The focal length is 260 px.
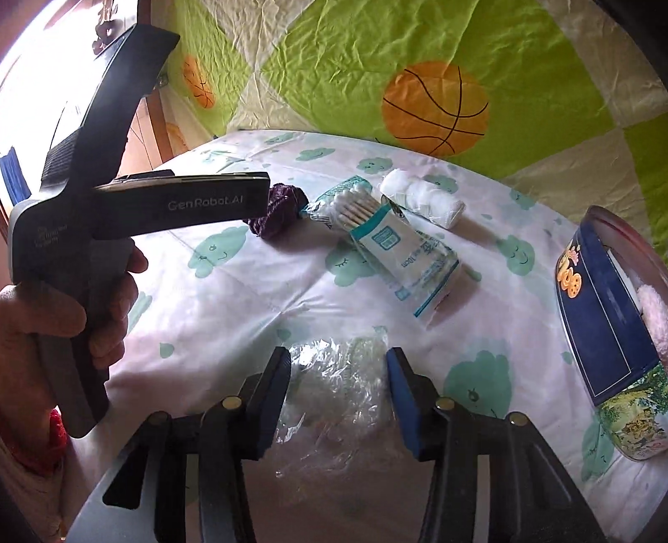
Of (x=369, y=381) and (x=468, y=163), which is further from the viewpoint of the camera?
(x=468, y=163)

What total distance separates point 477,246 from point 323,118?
0.334 metres

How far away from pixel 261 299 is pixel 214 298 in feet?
0.118

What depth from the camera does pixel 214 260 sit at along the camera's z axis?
0.196 metres

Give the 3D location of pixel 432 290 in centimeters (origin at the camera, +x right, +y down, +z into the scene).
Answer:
(6.3, 1.2, 15.7)

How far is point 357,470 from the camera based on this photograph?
93 mm

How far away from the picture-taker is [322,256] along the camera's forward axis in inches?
7.71

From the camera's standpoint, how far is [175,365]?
0.428 ft

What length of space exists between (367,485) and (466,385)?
0.250ft

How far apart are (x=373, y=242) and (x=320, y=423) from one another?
0.112 metres

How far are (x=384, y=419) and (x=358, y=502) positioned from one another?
4.5 cm

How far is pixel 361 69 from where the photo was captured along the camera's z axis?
0.280 m

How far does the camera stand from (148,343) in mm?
140

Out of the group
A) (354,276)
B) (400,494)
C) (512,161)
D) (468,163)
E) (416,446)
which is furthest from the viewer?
(468,163)

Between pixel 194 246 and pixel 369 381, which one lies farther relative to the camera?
pixel 194 246

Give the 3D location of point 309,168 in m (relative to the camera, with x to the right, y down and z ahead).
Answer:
(-0.032, -0.136, 0.321)

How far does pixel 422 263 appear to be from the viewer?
0.534 ft

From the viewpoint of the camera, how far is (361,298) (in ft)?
0.549

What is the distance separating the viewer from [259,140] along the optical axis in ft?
1.440

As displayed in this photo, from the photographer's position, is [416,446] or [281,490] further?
[281,490]

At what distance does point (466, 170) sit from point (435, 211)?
17.8 cm

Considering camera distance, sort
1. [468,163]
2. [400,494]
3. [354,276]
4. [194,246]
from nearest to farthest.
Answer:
1. [400,494]
2. [354,276]
3. [194,246]
4. [468,163]

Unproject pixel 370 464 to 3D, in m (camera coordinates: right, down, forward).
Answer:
(0.017, 0.089, 0.094)
